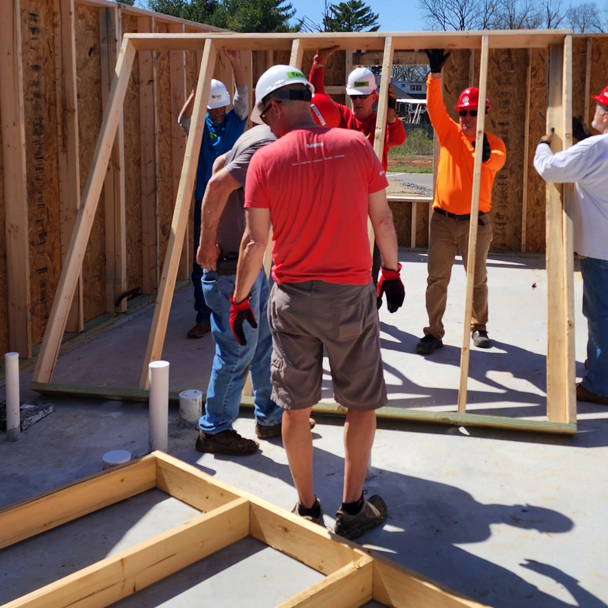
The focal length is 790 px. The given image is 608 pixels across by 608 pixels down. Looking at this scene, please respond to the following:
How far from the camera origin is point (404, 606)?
9.40ft

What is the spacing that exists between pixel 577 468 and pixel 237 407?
182cm

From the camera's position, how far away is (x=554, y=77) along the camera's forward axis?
16.1ft

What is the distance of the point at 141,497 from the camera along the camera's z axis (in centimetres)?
382

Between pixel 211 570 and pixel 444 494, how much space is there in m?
1.22

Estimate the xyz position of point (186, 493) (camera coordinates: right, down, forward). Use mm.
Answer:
(-552, 885, 3712)

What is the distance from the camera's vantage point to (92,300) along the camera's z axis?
7.01 m

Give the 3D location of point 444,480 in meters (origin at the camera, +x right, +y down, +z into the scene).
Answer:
(0.70, 0.89, 3.96)

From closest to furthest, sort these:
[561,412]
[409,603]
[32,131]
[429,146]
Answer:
[409,603] < [561,412] < [32,131] < [429,146]

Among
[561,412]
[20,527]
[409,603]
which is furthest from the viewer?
[561,412]

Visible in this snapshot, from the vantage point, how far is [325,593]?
2743 millimetres

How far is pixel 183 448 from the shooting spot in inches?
172

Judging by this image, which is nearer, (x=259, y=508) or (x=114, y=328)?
(x=259, y=508)

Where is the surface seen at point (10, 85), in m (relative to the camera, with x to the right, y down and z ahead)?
(-2.05, -1.53, 5.55)

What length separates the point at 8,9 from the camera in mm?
5458

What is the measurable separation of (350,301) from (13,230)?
11.8 ft

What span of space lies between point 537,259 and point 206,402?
21.3ft

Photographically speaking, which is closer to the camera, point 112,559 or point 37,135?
point 112,559

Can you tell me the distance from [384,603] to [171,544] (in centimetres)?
85

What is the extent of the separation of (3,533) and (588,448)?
3.00 metres

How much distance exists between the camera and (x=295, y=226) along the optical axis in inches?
117

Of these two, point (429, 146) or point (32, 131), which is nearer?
point (32, 131)

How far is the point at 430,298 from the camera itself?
610 cm
